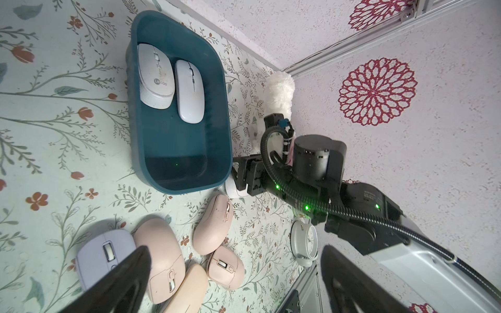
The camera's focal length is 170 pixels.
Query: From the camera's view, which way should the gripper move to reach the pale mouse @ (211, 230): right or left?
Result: left
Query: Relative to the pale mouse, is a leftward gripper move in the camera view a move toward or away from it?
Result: toward
